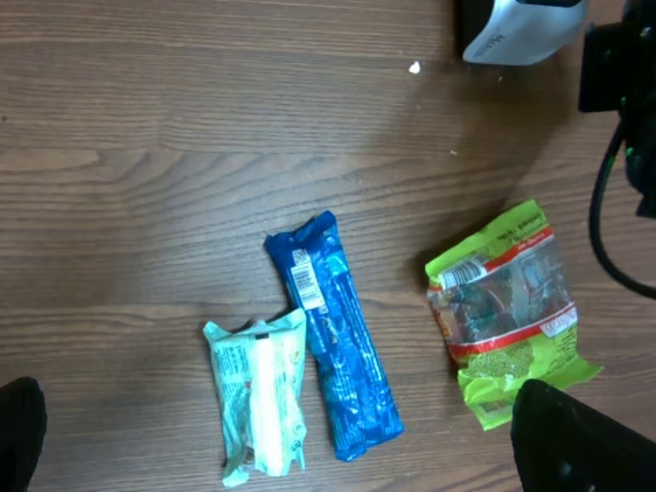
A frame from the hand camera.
Query: Does the blue packet at (x=308, y=254) appear on the left or right relative to the tool tip?
1: left
2: right
Result: 2
Query: Estimate how much forward motion is left before the fingertips draw even with the blue packet at (x=308, y=254).
1: 51.1 centimeters
2: 107.4 centimeters
3: 24.3 centimeters
Result: 3
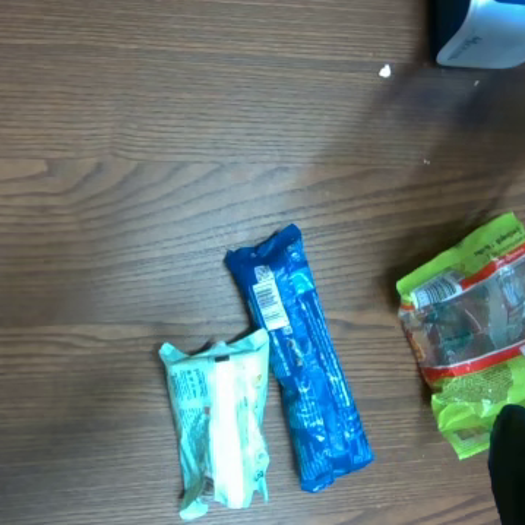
Query: Does the blue packet at (x=268, y=266) appear on the left or right relative to the tool tip?
1: right
2: left
Result: 1
Query: Estimate how much forward motion is left before the fingertips draw even with the blue packet at (x=268, y=266).
1: 12.9 centimeters
2: 6.7 centimeters
3: 3.5 centimeters
4: 24.6 centimeters
Result: 4
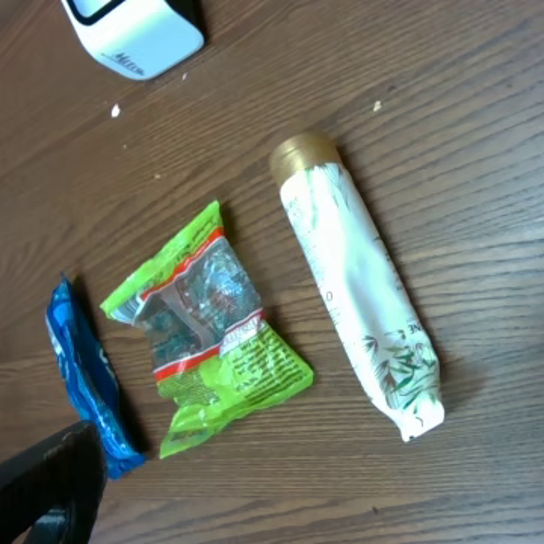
Query: Does the white tube at (x=386, y=340) appear on the left or right relative to the tool tip?
1: right
2: left
Result: 1
Query: Estimate how much forward motion is left before the fingertips draw even with the blue packet at (x=86, y=372).
1: 46.4 centimeters
2: 19.4 centimeters
3: 71.7 centimeters
4: 30.0 centimeters
Result: 4
